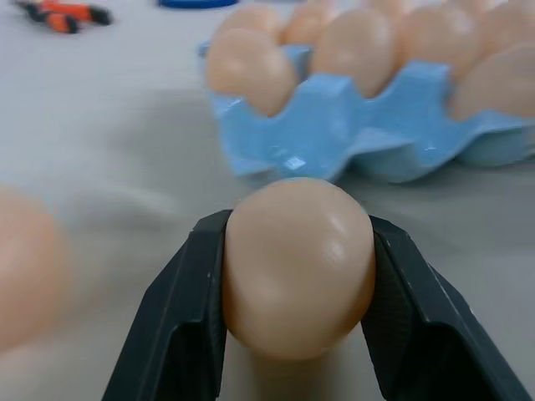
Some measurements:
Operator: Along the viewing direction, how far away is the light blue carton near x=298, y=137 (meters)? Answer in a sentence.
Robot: The distance from the camera to the light blue carton near x=298, y=137 is 0.134 m.
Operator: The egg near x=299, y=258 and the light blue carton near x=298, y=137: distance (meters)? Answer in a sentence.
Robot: The distance from the egg near x=299, y=258 to the light blue carton near x=298, y=137 is 0.074 m.
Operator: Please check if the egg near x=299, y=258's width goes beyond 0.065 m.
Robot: No
